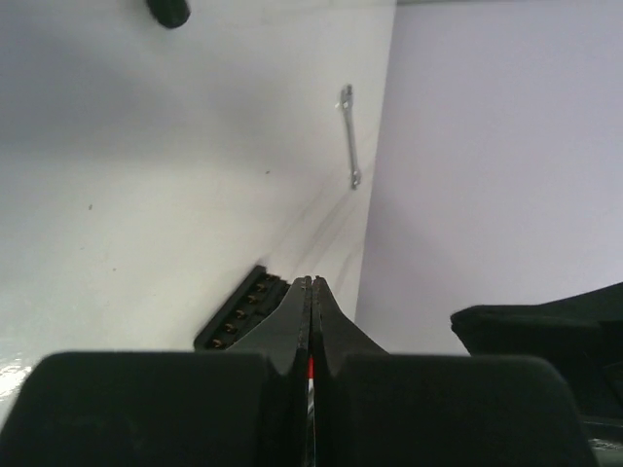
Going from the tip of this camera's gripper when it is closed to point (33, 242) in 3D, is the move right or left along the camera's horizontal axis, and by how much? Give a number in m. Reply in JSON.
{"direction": "left", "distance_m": 0.100}

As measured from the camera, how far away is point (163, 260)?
0.213 m

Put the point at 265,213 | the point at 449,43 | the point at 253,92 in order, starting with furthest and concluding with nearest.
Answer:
the point at 449,43 > the point at 265,213 > the point at 253,92

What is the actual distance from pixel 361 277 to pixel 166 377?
2.432ft

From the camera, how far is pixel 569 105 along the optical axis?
0.619m

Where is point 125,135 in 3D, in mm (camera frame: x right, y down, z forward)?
(-87, -46, 176)

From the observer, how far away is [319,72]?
0.393 metres

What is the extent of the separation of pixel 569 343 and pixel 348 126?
40.2cm

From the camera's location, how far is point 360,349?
80 millimetres

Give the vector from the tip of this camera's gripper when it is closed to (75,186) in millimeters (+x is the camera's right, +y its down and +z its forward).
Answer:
(-92, -38, 7)

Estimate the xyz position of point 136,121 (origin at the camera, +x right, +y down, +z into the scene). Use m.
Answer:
(-0.084, -0.055, 0.181)

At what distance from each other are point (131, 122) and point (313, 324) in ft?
0.463

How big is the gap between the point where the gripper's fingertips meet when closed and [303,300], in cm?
3.5

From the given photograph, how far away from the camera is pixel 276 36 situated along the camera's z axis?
297 mm

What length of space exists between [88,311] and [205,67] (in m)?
0.148

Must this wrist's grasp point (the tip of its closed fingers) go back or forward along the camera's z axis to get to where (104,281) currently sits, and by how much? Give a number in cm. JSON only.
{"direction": "forward", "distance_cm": 2.8}

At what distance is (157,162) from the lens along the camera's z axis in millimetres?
197

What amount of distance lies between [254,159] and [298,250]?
5.56 inches

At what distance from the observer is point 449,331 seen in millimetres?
708

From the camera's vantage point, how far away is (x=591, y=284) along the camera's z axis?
629mm

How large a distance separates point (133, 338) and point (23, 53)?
0.136 meters

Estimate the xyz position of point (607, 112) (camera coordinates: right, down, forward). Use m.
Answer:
(0.474, -0.197, 0.603)

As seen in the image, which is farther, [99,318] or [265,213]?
[265,213]

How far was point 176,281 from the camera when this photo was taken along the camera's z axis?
0.226 m

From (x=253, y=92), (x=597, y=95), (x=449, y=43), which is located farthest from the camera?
(x=449, y=43)

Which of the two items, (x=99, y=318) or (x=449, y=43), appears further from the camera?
(x=449, y=43)

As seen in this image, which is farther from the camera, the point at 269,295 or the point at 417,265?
the point at 417,265
